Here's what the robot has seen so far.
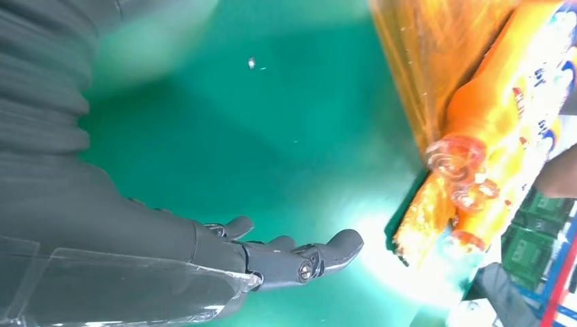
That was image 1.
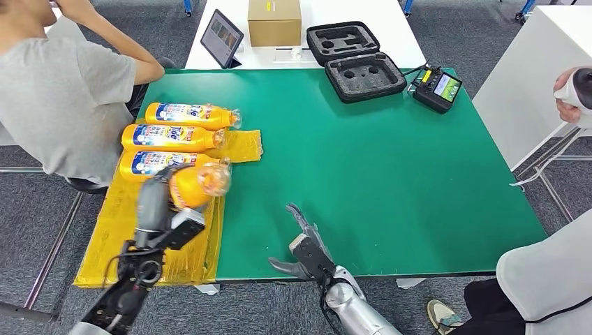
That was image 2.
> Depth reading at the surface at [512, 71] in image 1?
318 mm
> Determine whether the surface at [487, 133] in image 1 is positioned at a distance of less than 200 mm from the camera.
No
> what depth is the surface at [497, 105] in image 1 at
314 mm
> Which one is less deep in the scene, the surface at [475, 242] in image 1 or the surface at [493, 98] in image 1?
The surface at [493, 98] in image 1
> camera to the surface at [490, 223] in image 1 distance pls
391 mm
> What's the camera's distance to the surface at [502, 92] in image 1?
315 mm
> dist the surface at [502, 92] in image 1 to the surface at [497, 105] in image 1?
15 mm
